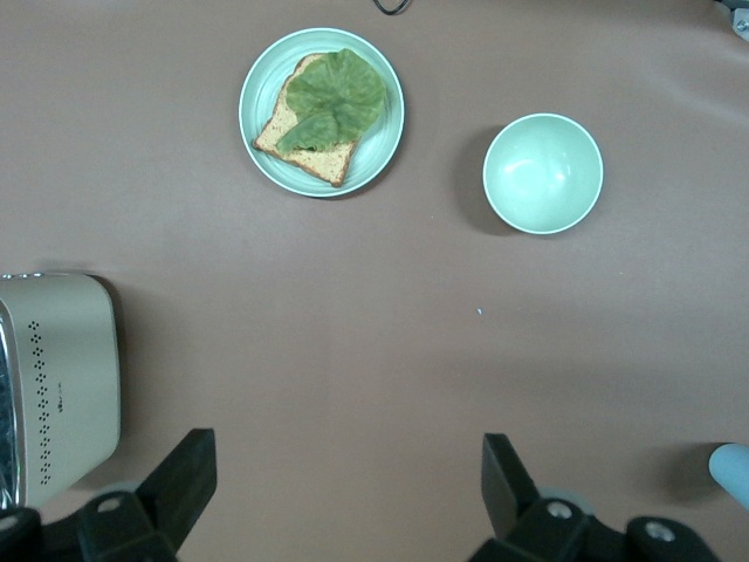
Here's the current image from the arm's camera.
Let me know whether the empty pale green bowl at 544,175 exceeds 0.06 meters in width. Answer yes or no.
yes
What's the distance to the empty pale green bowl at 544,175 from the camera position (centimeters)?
55.2 centimeters
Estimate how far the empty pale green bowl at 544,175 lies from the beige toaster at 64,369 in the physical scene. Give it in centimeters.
58.9 centimeters
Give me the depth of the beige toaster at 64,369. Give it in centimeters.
48.2 centimeters
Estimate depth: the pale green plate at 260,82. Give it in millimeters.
552 millimeters
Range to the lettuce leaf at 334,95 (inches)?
21.0 inches
